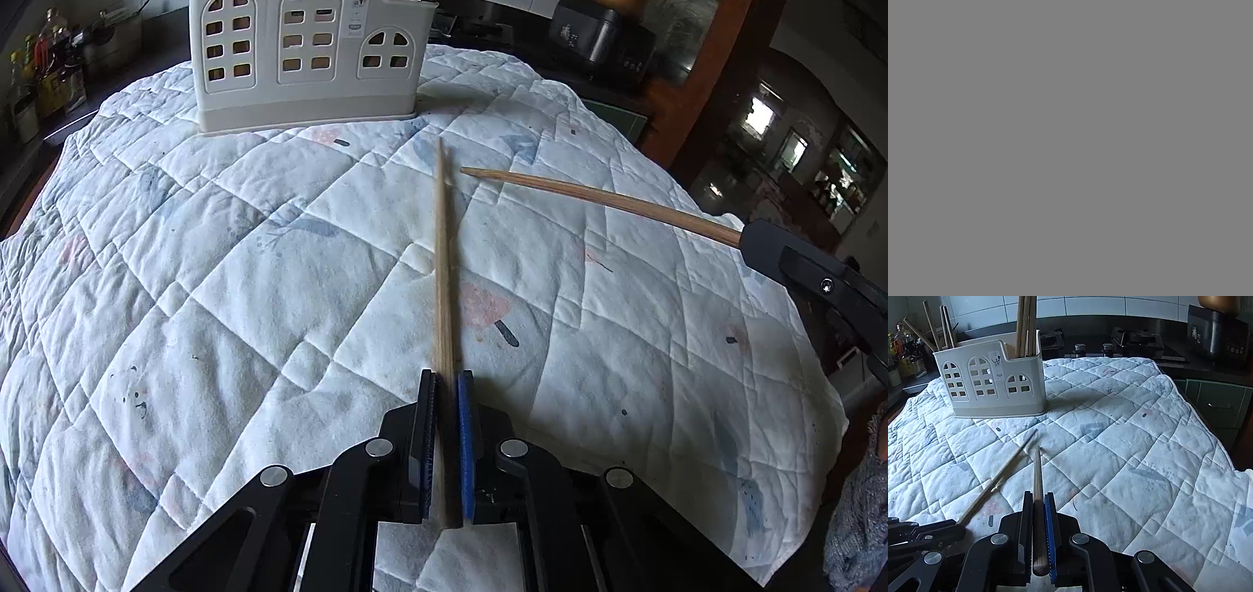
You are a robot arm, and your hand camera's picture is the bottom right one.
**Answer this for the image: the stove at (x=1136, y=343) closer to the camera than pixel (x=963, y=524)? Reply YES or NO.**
NO

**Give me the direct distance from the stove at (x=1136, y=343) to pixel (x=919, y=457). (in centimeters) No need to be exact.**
About 87 centimeters apart.

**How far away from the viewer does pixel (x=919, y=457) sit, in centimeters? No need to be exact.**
About 29 centimeters.

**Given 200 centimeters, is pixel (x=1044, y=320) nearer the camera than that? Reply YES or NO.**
YES

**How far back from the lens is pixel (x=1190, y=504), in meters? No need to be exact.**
About 0.21 meters from the camera.

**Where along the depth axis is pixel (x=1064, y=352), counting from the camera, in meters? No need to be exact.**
Depth: 0.78 meters.

